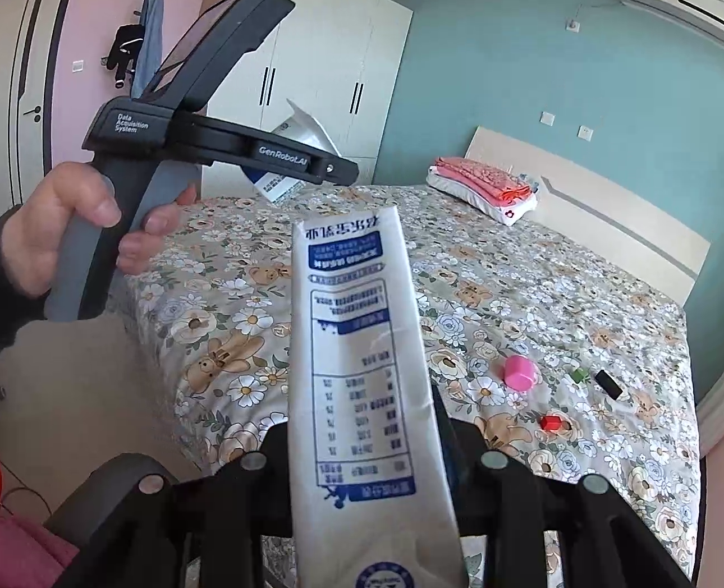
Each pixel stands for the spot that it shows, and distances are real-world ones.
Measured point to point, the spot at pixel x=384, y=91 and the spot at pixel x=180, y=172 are 2.94 m apart.
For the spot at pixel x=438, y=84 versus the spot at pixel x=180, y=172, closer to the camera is the spot at pixel x=180, y=172.
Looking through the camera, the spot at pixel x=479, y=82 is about 2.10 m away.
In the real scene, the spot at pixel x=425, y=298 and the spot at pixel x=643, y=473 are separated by 0.68 m, point to point.
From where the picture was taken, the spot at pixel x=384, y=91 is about 2.57 m away.
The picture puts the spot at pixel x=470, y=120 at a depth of 2.25 m.
